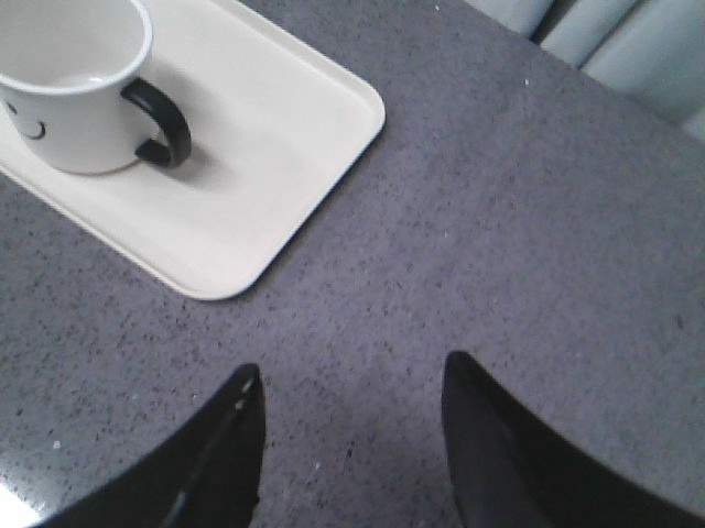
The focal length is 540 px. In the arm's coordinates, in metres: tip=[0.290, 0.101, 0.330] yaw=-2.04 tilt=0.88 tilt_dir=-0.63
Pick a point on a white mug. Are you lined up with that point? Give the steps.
White mug: at (77, 98)
Going straight down, the gripper lands at: (290, 494)
Gap right in the image ~ -0.124 m
Gap up in the image ~ 0.180 m
Image right, in the arm's axes = (cos(yaw), sin(yaw)) = (cos(-2.04), sin(-2.04)) = (-0.452, -0.892)
Image up, in the arm's axes = (-sin(yaw), cos(yaw)) = (0.892, -0.452)
Move = gap right * image right + gap up * image up = -0.124 * (-0.452, -0.892) + 0.180 * (0.892, -0.452) = (0.217, 0.029) m
Target = tip + move = (0.290, 0.101) + (0.217, 0.029) = (0.507, 0.130) m
Length of the move = sqrt(0.217**2 + 0.029**2) = 0.219 m
Lined up (within 0.02 m)? 0.219 >= 0.02, so no
